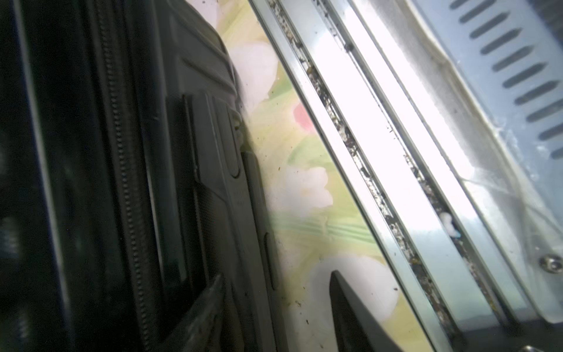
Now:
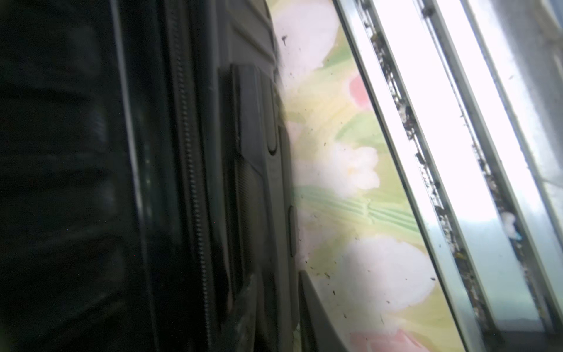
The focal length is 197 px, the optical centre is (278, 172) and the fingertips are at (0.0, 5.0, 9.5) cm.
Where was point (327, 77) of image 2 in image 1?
[274, 106]
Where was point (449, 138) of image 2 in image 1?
[385, 151]
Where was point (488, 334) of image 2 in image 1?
[454, 338]
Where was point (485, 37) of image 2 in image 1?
[393, 65]
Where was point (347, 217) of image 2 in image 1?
[308, 238]
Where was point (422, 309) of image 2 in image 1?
[393, 323]
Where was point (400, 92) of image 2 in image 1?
[338, 115]
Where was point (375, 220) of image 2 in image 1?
[334, 237]
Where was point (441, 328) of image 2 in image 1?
[413, 340]
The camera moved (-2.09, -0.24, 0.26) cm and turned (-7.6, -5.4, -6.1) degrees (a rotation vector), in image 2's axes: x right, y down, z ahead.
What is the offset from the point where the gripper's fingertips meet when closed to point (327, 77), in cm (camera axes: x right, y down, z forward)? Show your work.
Match in image 1: (274, 106)
Lens distortion: small
Without the rotation = (274, 106) rotated by (7.6, 5.4, 6.1) degrees = (302, 76)
Shift in x = 302 - 327 = -25 px
Pixels from centre = 302 - 278 = 24 px
Depth = (focal length × move right - pixels from centre × move ahead) / shift = (197 × (-2.09) - 24 × 0.26) / (-25) = (-411.73 - 6.24) / (-25) = -417.97 / (-25) = 16.7 cm
Right of the camera ≈ 4.2 cm
Down from the camera ≈ -7.5 cm
From the fingertips = (right, down, depth) - fingertips = (4.2, -7.5, 16.7) - (0.0, 5.0, 9.5) = (4.2, -12.5, 7.2) cm
If I closed now, would that point be between the fingertips? no
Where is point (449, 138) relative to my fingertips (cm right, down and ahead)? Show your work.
Match in image 1: (385, 151)
Lens distortion: small
Without the rotation = (385, 151) rotated by (7.6, 5.4, 6.1) degrees = (416, 136)
Shift in x = 416 - 449 = -33 px
Pixels from centre = 416 - 278 = 138 px
Depth = (focal length × move right - pixels from centre × move ahead) / shift = (197 × (-2.09) - 138 × 0.26) / (-33) = (-411.73 - 35.88) / (-33) = -447.61 / (-33) = 13.6 cm
Right of the camera = (x - centre x) × depth / focal length = (449 - 278) × 13.6 / 197 = 11.8 cm
Down from the camera = (y - centre y) × depth / focal length = (138 - 172) × 13.6 / 197 = -2.3 cm
From the fingertips = (right, down, depth) - fingertips = (11.8, -2.3, 13.6) - (0.0, 5.0, 9.5) = (11.8, -7.3, 4.1) cm
If I closed now, would that point be between the fingertips? no
